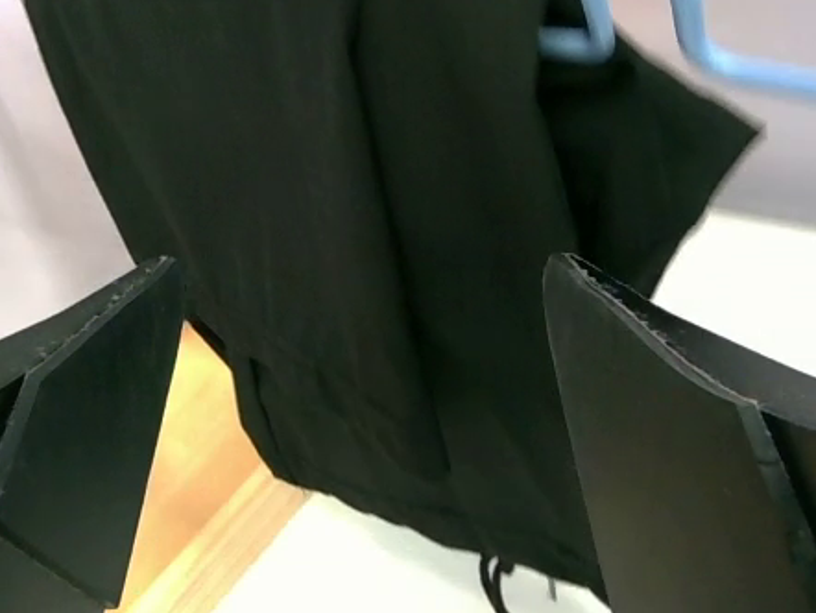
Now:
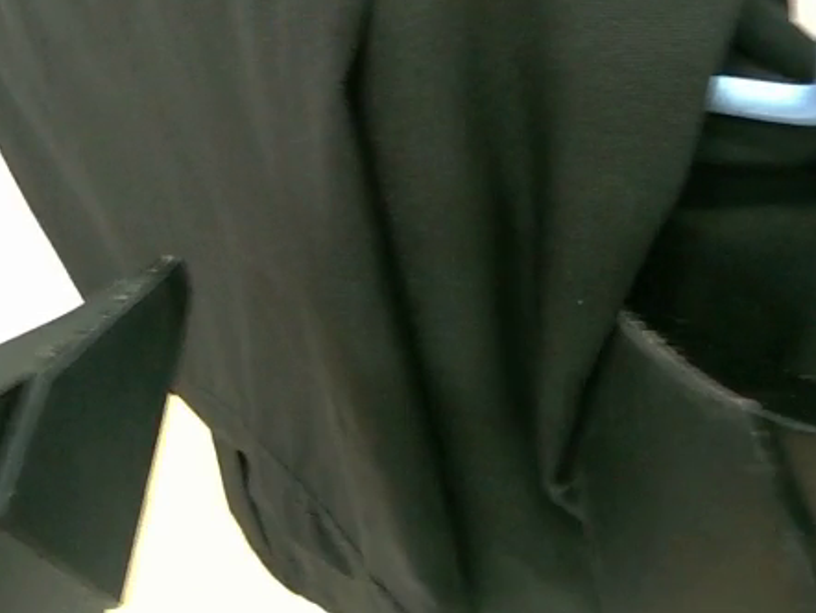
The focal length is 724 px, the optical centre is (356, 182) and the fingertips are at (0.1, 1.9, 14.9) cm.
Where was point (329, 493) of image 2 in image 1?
[333, 354]
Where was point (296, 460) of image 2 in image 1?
[306, 337]
